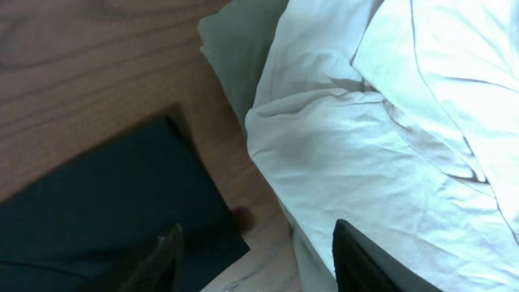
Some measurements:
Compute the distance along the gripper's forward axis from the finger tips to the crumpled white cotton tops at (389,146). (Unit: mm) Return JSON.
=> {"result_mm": 74}
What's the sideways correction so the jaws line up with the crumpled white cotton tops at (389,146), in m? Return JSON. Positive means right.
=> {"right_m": 0.081}
